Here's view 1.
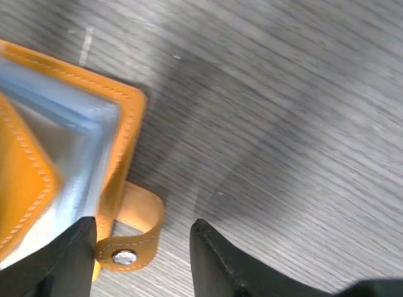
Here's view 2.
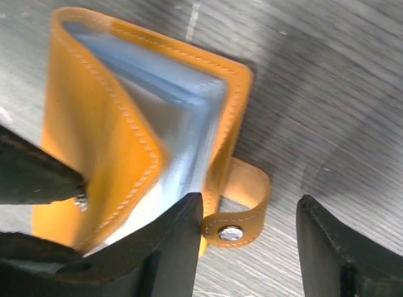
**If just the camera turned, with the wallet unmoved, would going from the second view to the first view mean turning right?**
yes

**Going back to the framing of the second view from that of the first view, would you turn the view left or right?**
left

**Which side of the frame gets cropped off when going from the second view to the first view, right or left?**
left

